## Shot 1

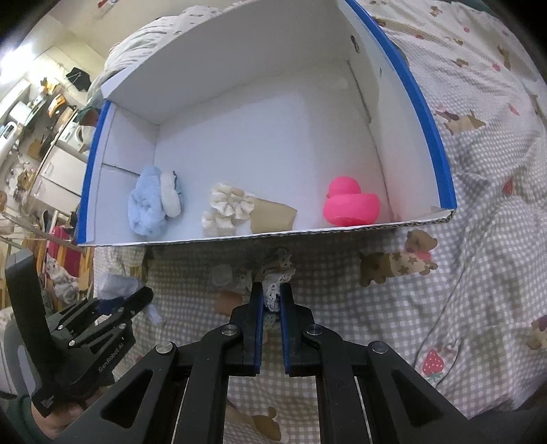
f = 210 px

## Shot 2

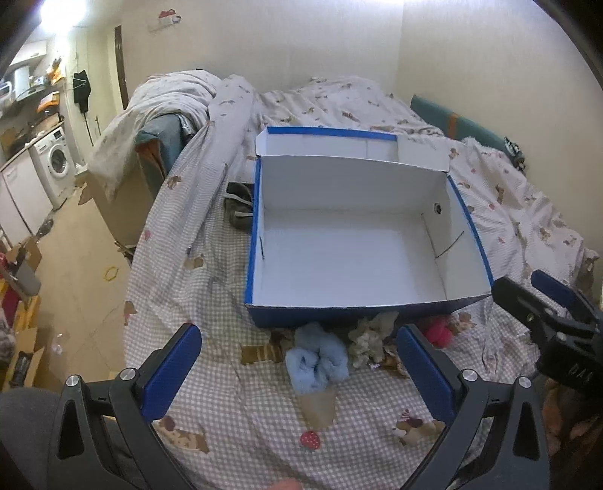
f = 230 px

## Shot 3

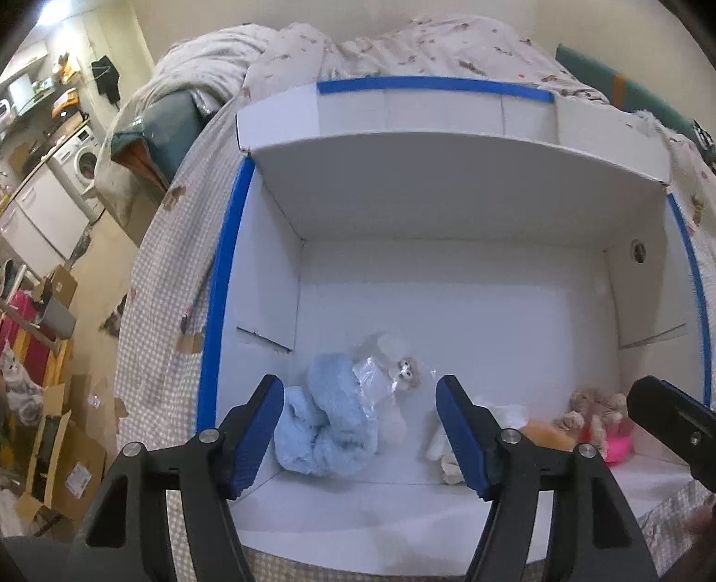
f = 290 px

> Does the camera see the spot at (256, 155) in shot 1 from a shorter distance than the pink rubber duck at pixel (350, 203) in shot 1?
no
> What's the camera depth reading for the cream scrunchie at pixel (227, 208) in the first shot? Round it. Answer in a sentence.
That's 20 centimetres.
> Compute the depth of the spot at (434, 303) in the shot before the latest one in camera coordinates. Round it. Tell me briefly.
Maybe 23 centimetres.
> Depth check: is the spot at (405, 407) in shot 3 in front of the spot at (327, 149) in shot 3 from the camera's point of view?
no
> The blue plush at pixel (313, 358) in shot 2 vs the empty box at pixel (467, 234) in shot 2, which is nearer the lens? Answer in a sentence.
That would be the blue plush.
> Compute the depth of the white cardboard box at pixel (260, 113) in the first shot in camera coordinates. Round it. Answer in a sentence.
The white cardboard box at pixel (260, 113) in the first shot sits about 22 centimetres away.
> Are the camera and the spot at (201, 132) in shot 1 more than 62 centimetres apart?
no
